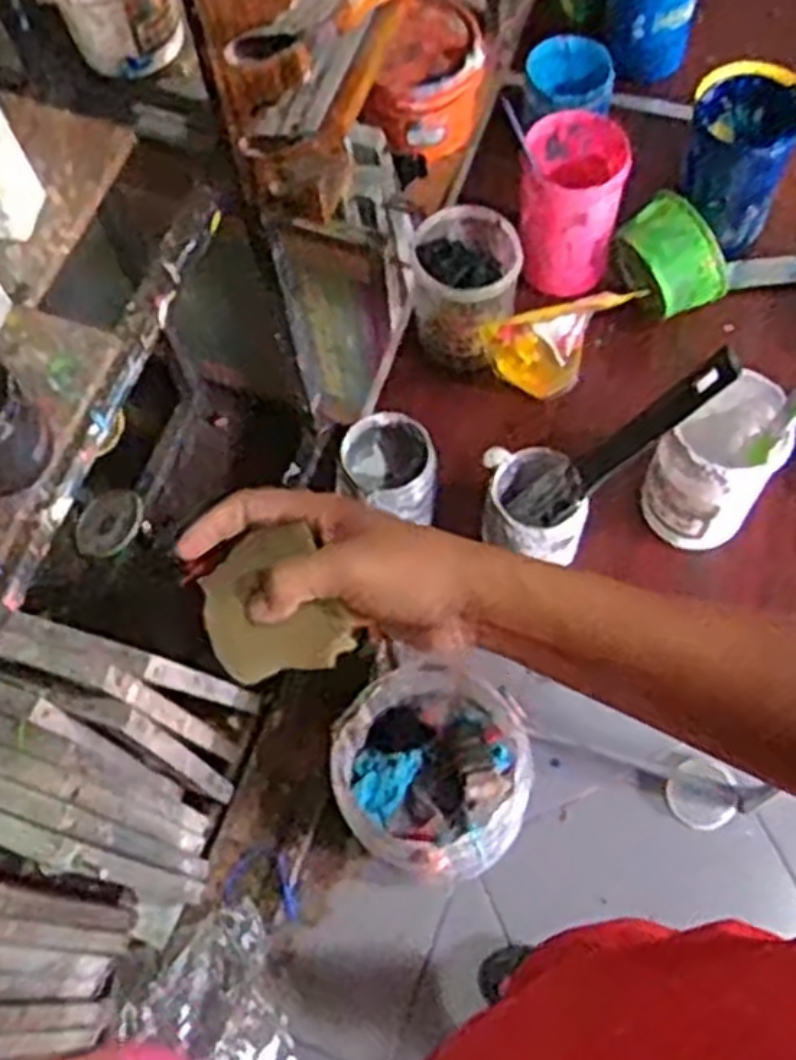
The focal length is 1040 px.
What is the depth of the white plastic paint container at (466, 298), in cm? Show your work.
Edge pixels: (466, 204), (466, 372)
Physical span: about 15.5 cm
Span in pixels = 372 - 204 = 168 px
Depth = focal length * physical span / span in pixels = 1040 * 15.5 / 168 = 96.0 cm
